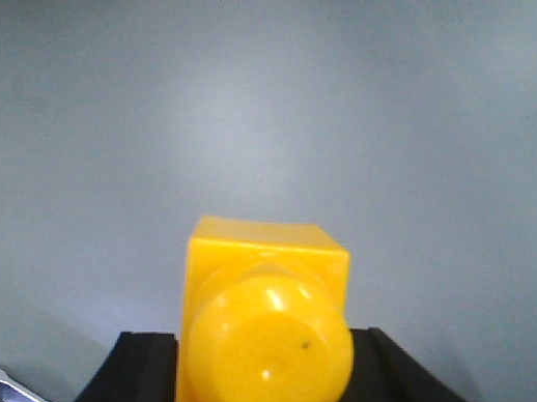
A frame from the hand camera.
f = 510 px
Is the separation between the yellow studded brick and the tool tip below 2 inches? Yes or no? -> yes
